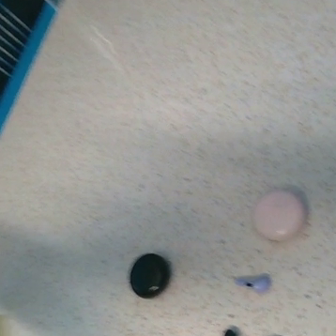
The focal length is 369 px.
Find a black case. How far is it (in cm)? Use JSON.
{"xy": [150, 275], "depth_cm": 38.7}
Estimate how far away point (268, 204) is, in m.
0.339
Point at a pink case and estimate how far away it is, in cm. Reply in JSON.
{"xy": [280, 214], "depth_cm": 33.1}
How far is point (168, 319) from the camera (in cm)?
38.0
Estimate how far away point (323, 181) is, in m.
0.339
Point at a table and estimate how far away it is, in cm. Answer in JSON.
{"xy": [246, 96], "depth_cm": 41.8}
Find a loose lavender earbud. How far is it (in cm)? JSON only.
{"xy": [256, 283], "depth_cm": 33.4}
